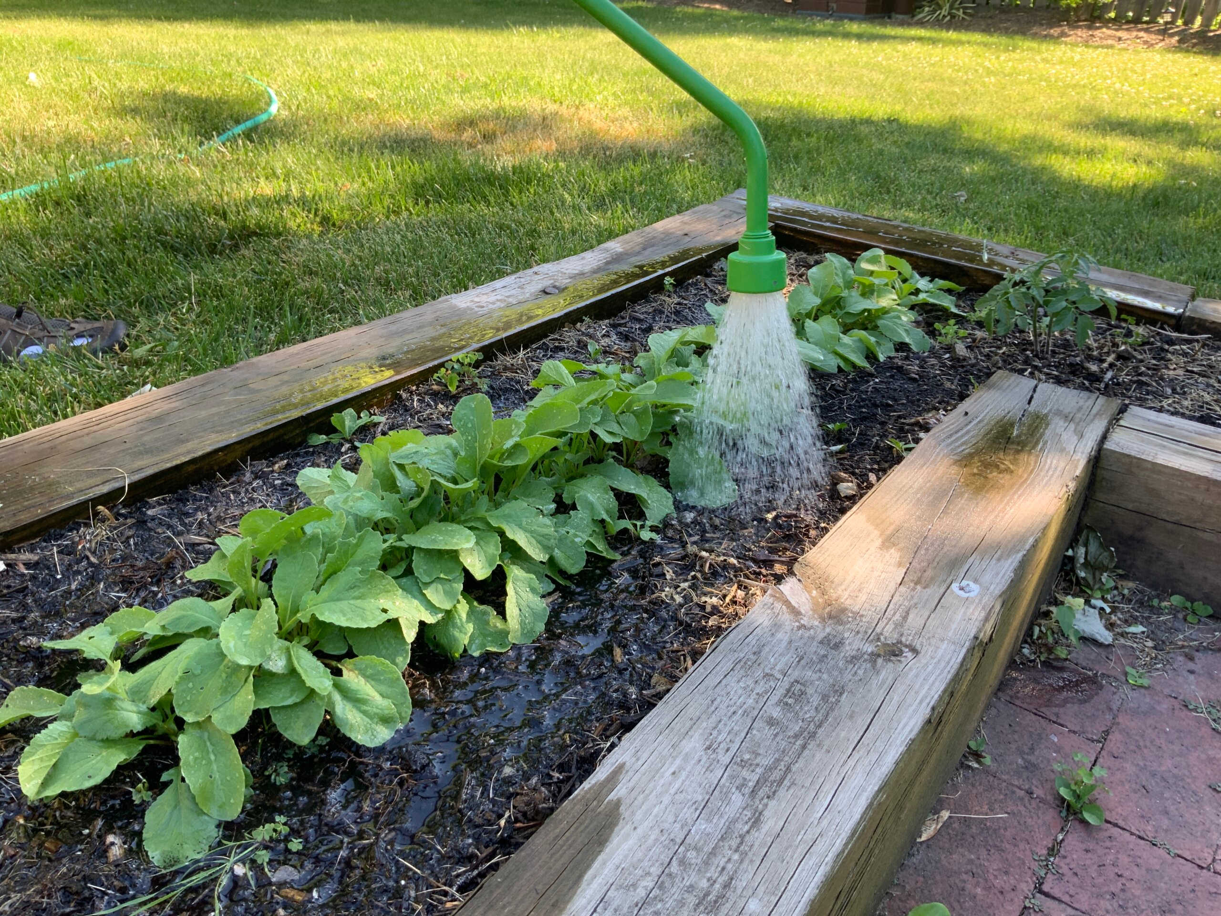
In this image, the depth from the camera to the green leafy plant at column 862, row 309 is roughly 2.00 meters.
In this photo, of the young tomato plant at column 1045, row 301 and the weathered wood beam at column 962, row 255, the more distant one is the weathered wood beam.
